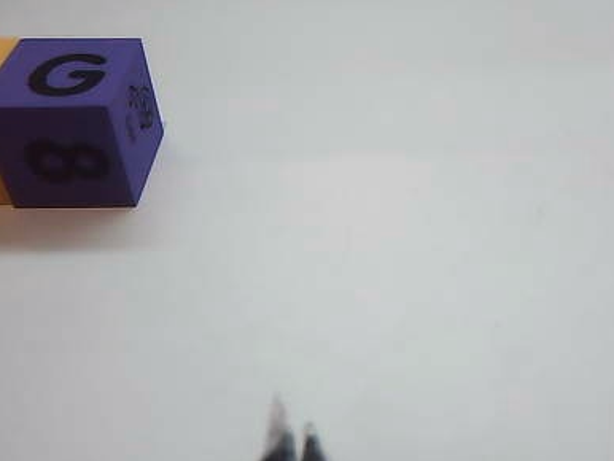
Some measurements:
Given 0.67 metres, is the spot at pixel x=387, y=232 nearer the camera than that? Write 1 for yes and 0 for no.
1
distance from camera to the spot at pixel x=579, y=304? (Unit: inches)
It's roughly 10 inches from the lens.
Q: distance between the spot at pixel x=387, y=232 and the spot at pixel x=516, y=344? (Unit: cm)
They're about 7 centimetres apart.
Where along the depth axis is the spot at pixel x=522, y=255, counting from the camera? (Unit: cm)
The spot at pixel x=522, y=255 sits about 27 centimetres away.
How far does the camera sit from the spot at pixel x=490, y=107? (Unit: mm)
340 millimetres or so.
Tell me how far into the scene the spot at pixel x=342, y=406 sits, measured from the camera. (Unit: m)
Depth: 0.23 metres.
